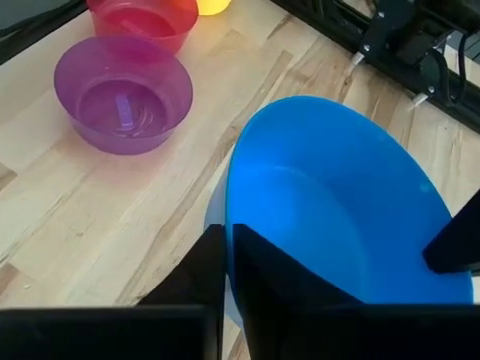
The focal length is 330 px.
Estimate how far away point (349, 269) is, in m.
0.158
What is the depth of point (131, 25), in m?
0.385
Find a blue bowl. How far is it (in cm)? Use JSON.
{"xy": [331, 190], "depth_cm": 17.0}
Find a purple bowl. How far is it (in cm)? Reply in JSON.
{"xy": [122, 80], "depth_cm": 34.1}
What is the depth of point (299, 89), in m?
0.418
